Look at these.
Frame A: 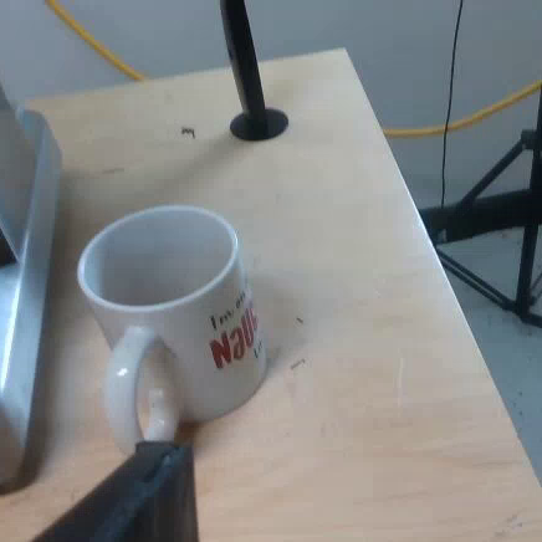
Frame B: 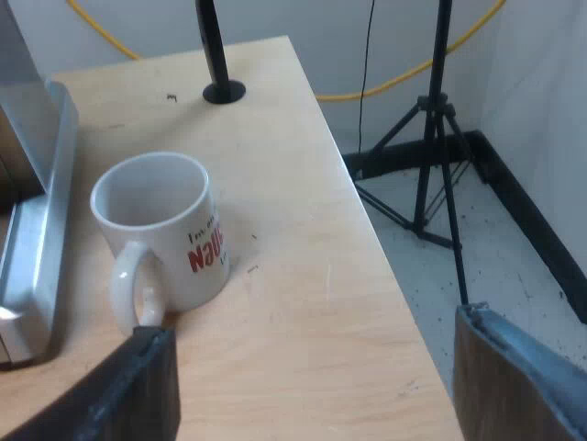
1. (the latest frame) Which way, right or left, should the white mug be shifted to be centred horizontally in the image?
right
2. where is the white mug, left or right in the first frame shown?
left
